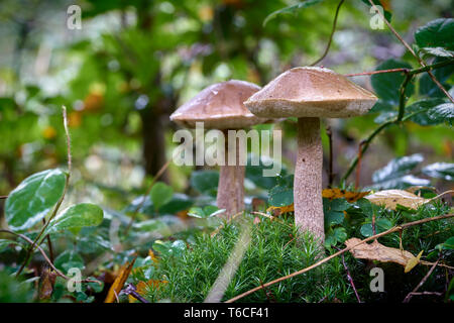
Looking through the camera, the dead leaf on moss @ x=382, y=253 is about 0.306 meters away.
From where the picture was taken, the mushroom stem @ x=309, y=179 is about 0.345 meters away.
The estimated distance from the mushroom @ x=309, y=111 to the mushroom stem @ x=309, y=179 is 0.055 meters.
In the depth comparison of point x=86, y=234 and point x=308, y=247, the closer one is point x=308, y=247.
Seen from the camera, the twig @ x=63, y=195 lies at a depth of 0.337 meters.
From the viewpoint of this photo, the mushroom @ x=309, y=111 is 0.320 meters away.
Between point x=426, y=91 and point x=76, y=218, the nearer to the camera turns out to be point x=76, y=218.
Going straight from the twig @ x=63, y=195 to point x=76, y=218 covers 0.021 meters.
